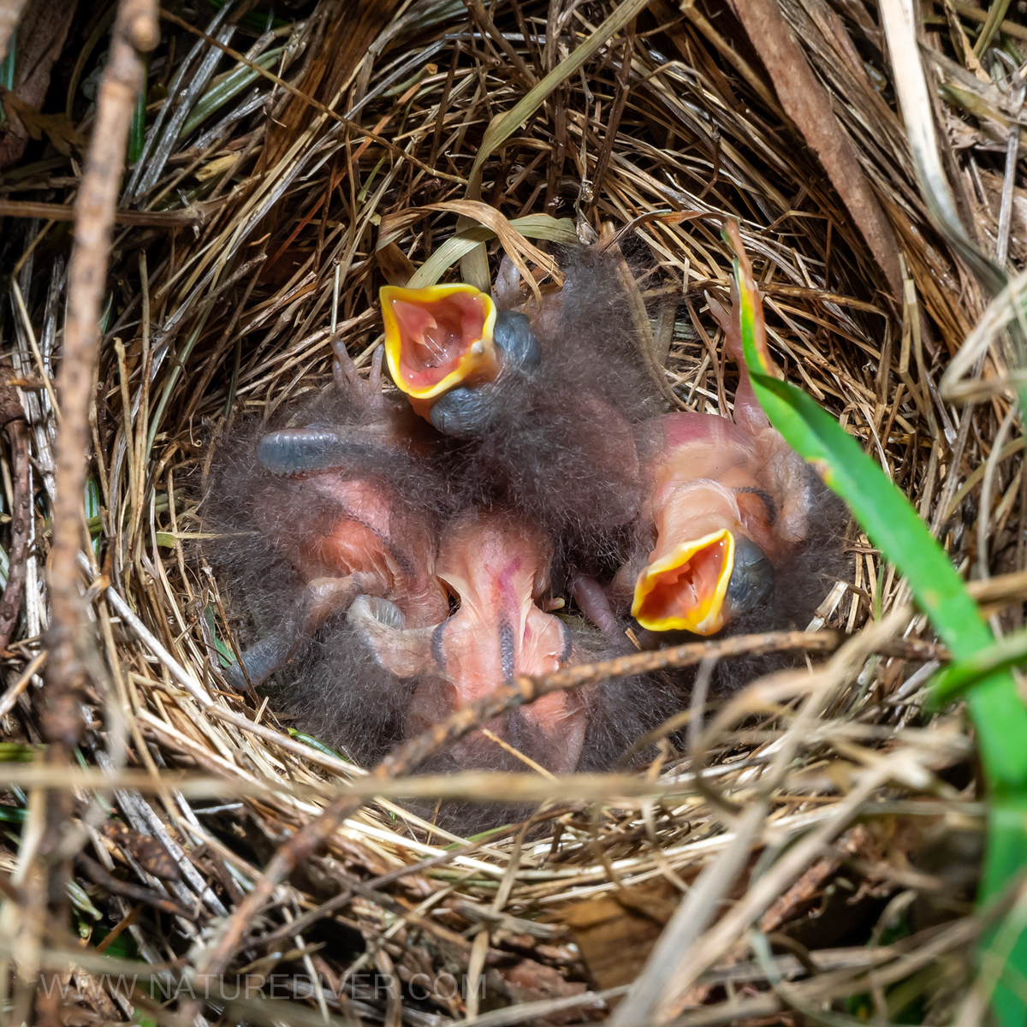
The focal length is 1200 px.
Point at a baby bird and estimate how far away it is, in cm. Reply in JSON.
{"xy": [339, 517], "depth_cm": 13.1}
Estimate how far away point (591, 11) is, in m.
0.125
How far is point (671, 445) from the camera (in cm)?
13.1
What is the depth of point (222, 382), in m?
0.135
